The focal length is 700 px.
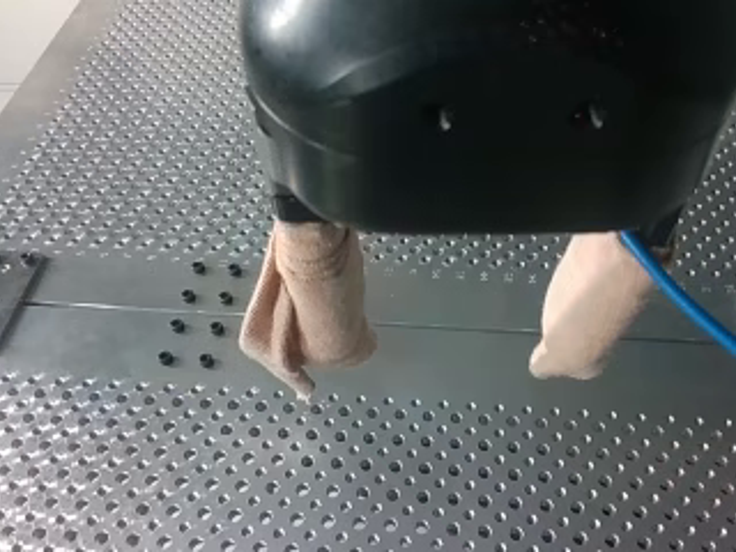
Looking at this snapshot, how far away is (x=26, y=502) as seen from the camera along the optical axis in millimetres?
467

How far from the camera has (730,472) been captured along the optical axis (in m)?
0.45

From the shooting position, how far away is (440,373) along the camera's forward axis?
513 millimetres

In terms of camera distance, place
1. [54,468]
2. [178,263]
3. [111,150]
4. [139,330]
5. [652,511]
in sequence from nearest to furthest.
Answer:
[652,511]
[54,468]
[139,330]
[178,263]
[111,150]

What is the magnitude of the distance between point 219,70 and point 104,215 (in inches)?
9.09

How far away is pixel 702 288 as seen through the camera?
1.815ft

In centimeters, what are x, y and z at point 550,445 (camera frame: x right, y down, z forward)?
(12.6, 11.6, 47.1)

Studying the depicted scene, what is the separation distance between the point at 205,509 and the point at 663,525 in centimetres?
29.4

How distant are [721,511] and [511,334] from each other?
0.613 feet

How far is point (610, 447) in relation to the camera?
468 millimetres

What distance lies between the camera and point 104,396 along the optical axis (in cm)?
51.6

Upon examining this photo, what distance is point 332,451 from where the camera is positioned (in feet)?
1.56

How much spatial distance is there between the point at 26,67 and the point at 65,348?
1.398ft

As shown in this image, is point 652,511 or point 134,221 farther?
point 134,221

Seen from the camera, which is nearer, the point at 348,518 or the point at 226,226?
the point at 348,518

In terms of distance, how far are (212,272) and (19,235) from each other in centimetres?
17.7

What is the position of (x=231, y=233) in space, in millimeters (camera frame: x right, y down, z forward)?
(-118, -37, 618)

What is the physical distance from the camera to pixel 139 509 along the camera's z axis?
461 mm

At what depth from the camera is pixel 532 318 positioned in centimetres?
54.2

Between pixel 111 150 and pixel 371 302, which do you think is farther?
pixel 111 150

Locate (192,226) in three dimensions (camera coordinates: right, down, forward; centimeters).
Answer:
(-15.3, -4.3, 62.6)

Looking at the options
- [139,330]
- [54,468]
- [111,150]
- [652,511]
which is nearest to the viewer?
[652,511]

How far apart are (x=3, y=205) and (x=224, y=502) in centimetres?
36.5
